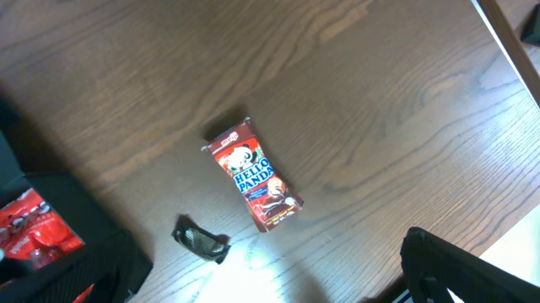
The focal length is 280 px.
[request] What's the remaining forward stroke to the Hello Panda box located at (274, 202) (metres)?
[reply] I'd say 0.23 metres.
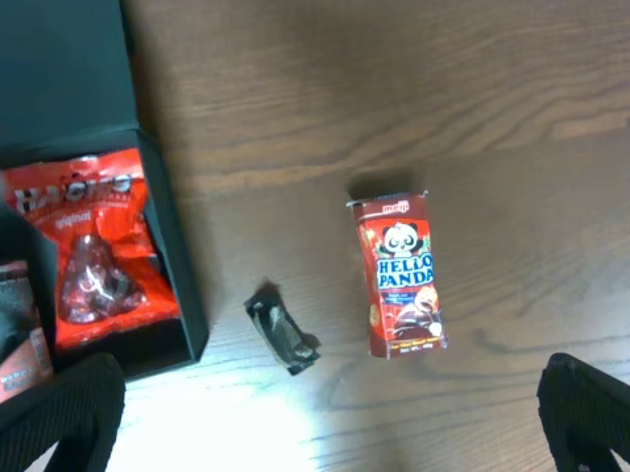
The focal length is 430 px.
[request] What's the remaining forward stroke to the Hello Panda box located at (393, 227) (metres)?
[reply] I'd say 0.27 metres.
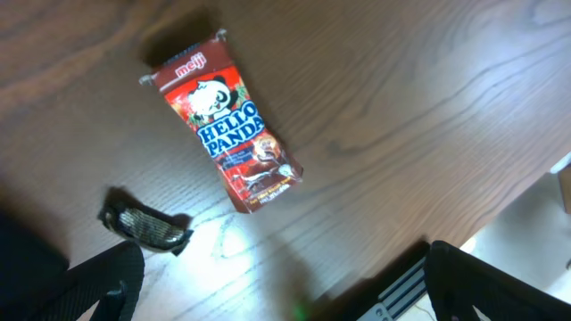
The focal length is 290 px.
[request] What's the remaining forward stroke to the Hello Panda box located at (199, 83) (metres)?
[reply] I'd say 0.15 metres.
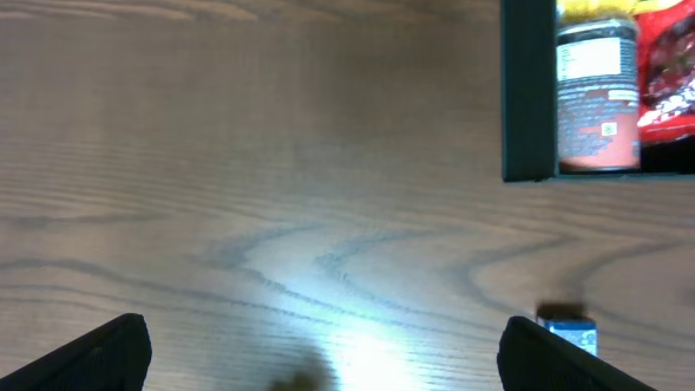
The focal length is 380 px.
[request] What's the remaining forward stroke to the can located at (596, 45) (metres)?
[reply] I'd say 0.21 metres.
